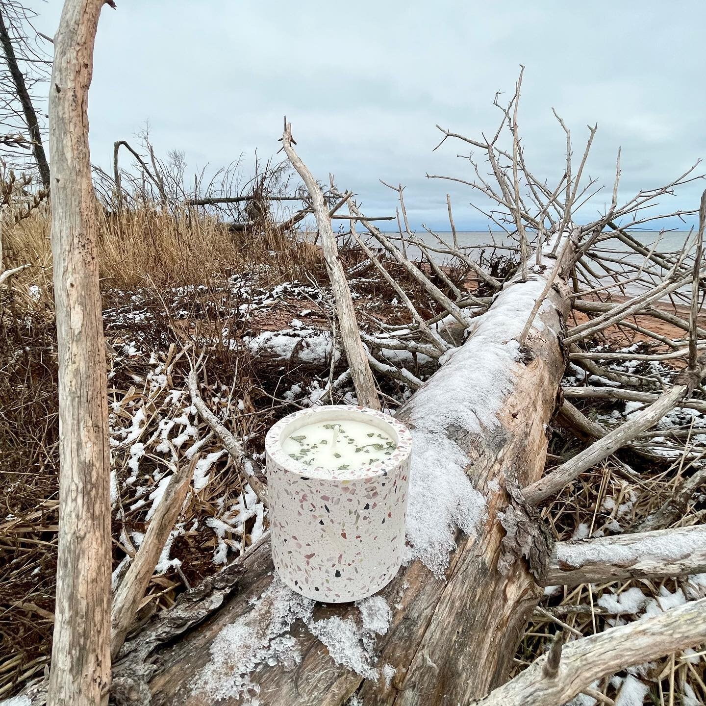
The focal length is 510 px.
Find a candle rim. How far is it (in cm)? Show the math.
Position in the image: (328, 472)
Edge pixels: (264, 442), (410, 444)
Apparent size = sqrt((410 - 264)**2 + (444 - 442)**2) = 146 px
Physical size ~ 8.8 cm
Distance from the camera = focal length * physical size / apparent size = 510 * 8.8 / 146 = 30.7 cm
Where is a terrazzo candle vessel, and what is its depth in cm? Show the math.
Position in the image: (337, 500)
Edge pixels: (335, 601), (340, 405)
Apparent size = sqrt((340 - 335)**2 + (601 - 405)**2) = 196 px
Physical size ~ 11.8 cm
Distance from the camera = focal length * physical size / apparent size = 510 * 11.8 / 196 = 30.7 cm
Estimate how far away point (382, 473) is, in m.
0.286
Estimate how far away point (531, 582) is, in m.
0.383
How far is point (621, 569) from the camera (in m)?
0.391
